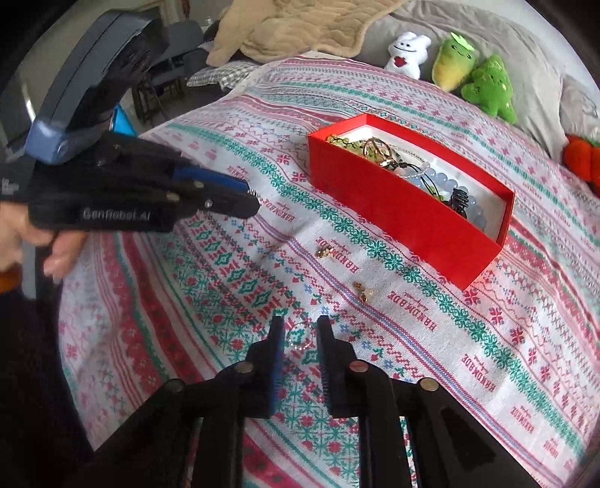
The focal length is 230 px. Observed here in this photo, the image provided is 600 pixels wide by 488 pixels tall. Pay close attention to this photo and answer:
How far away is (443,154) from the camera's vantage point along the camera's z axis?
0.564ft

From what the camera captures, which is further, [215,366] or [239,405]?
[215,366]

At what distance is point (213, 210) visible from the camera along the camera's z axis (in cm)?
13.5

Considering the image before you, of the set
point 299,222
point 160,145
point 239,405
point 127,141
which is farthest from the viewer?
point 299,222

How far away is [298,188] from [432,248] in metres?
0.13

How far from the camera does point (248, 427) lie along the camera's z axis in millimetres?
99

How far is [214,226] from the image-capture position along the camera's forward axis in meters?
0.19

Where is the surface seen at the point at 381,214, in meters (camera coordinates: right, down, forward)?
(0.065, -0.039, 0.175)

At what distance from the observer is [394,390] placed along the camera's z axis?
2.66 inches

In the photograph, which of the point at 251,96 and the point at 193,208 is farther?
the point at 251,96

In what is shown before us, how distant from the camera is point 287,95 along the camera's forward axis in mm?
360

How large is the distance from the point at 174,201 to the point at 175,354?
0.10 m

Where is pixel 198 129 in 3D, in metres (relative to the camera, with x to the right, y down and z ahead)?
(-0.162, -0.213, 0.296)

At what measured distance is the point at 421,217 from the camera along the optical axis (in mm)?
144

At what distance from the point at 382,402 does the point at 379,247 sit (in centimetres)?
13.2

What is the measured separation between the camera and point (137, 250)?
174 mm

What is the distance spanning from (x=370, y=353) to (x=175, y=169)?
0.575 feet
